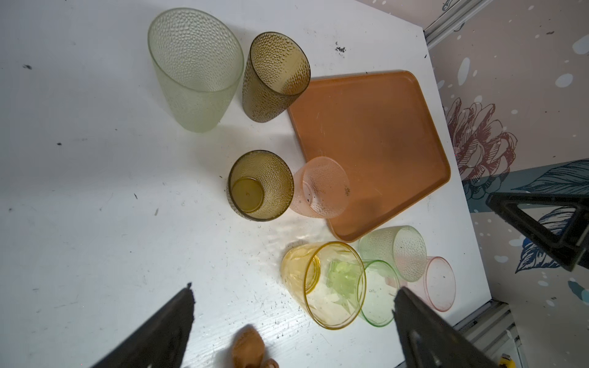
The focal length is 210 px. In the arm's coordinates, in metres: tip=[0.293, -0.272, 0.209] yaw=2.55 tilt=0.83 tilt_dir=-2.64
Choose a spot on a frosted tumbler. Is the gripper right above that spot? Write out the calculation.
Frosted tumbler: at (195, 49)
Spot straight below the gripper: (222, 258)
Error right in the image ≈ -0.057 m
Error up in the image ≈ 0.210 m
Image right, in the arm's axes = (cos(yaw), sin(yaw)) = (cos(2.55), sin(2.55)) = (-0.830, 0.558)
Image up, in the arm's axes = (-sin(yaw), cos(yaw)) = (-0.558, -0.830)
Move = error right * image right + error up * image up = -0.057 * (-0.830, 0.558) + 0.210 * (-0.558, -0.830) = (-0.070, -0.206) m
Target = tip + move = (0.293, -0.272) + (-0.070, -0.206) = (0.223, -0.478) m
Length of the move = sqrt((-0.070)^2 + (-0.206)^2) = 0.218 m
Lined up (within 0.02 m)? 0.218 >= 0.02, so no
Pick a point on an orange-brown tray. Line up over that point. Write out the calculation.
Orange-brown tray: at (360, 119)
Spot straight below the gripper: (222, 258)
Error right in the image ≈ 0.245 m
Error up in the image ≈ 0.236 m
Image right, in the arm's axes = (cos(yaw), sin(yaw)) = (cos(2.55), sin(2.55)) = (-0.830, 0.558)
Image up, in the arm's axes = (-sin(yaw), cos(yaw)) = (-0.558, -0.830)
Move = error right * image right + error up * image up = 0.245 * (-0.830, 0.558) + 0.236 * (-0.558, -0.830) = (-0.335, -0.059) m
Target = tip + move = (0.293, -0.272) + (-0.335, -0.059) = (-0.042, -0.331) m
Length of the move = sqrt((-0.335)^2 + (-0.059)^2) = 0.340 m
Already lined up (within 0.02 m)? 0.340 >= 0.02, so no
